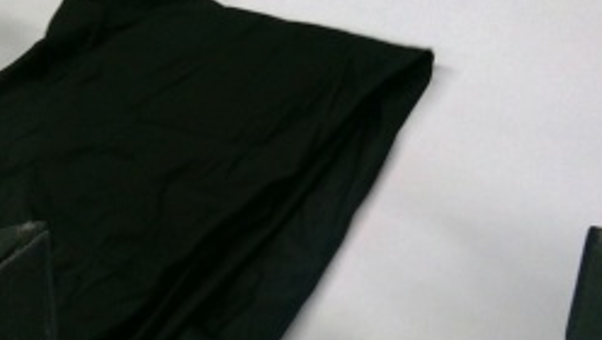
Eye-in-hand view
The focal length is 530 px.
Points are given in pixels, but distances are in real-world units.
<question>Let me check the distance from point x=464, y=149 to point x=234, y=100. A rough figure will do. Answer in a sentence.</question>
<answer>It comes to 4 in.</answer>
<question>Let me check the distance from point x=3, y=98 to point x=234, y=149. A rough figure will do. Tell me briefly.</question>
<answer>6 in or so.</answer>
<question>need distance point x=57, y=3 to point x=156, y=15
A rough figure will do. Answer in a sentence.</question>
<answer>They're about 5 in apart.</answer>
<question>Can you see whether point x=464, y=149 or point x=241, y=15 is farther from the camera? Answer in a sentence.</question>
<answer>I think point x=241, y=15.</answer>
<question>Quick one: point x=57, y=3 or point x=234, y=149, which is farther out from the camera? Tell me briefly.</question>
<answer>point x=57, y=3</answer>
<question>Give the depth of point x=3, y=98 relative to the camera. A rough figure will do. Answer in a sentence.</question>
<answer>Point x=3, y=98 sits about 11 in away.</answer>
